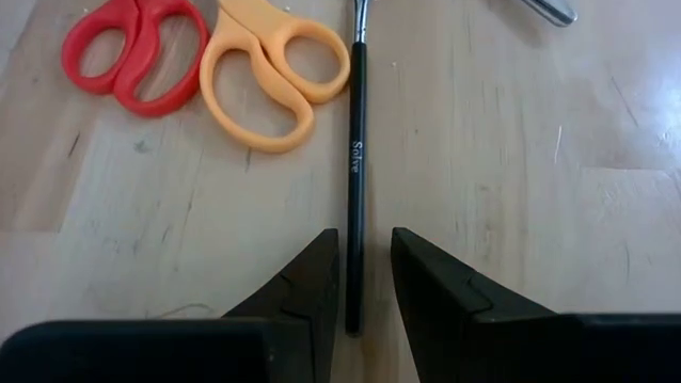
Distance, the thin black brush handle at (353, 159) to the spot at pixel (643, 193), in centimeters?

10.1

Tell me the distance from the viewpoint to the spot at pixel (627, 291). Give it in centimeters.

11.0

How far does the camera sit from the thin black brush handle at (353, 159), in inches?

4.7

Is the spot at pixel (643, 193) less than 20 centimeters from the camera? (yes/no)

Yes

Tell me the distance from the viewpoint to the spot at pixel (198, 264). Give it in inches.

4.4

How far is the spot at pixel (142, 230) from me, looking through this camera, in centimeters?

11.5

